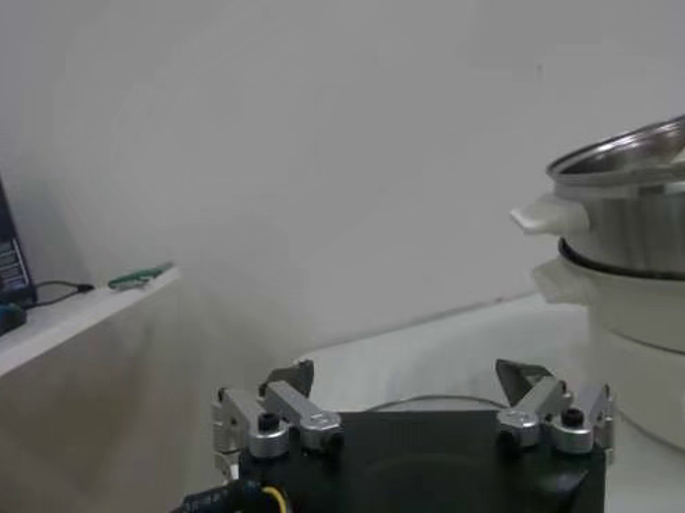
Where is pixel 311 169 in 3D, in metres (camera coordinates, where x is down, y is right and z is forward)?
(-0.133, -0.045, 0.710)

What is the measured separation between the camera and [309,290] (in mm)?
762

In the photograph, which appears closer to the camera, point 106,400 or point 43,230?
point 43,230

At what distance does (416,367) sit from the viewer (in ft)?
1.930

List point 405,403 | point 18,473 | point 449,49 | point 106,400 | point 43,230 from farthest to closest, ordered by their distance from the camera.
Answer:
point 18,473 > point 106,400 > point 43,230 > point 449,49 > point 405,403

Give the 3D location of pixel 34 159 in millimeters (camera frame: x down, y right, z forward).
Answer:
(-158, -502, 792)

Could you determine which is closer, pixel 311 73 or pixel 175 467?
pixel 311 73

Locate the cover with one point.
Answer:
(413, 403)

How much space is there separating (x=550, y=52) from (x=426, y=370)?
1.512 feet

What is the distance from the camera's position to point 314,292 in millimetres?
760

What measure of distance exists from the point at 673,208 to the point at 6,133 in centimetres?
92.8

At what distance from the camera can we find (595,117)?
24.20 inches

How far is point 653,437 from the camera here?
1.111 feet

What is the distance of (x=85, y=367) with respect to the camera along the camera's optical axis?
0.881 meters

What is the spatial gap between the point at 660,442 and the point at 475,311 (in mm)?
374

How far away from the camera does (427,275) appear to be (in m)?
0.719

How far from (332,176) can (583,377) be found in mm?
443

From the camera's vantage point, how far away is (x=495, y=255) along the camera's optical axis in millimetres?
691
